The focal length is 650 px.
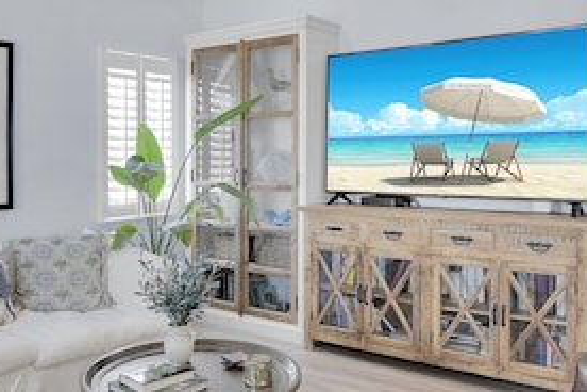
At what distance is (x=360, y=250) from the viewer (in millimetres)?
4173

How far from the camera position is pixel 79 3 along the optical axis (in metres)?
4.25

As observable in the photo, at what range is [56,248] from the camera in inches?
144

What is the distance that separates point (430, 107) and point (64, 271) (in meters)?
2.44

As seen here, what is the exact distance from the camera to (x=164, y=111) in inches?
195

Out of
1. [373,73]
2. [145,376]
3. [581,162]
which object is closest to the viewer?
[145,376]

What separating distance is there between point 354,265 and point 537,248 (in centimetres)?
108

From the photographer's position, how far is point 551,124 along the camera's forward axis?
3.78 metres

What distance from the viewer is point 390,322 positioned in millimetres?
4127

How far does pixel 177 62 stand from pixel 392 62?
174 centimetres

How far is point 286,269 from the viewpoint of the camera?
4.69 m

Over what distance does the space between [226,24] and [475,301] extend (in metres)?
2.85

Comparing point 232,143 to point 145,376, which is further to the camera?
point 232,143

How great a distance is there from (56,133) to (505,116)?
2.82 m

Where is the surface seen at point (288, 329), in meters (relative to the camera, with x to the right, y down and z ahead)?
(-0.06, 0.91, 4.60)

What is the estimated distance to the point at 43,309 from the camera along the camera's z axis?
351 cm

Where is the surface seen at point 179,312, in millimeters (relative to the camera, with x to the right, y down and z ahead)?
(-448, 443, 2510)

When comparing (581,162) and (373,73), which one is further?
(373,73)

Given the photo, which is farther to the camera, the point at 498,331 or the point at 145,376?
the point at 498,331

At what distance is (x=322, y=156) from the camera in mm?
4666

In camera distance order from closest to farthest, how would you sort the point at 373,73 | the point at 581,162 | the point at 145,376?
the point at 145,376, the point at 581,162, the point at 373,73

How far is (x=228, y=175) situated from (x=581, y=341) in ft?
8.26

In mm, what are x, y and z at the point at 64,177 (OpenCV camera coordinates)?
(-1547, -124, 4224)
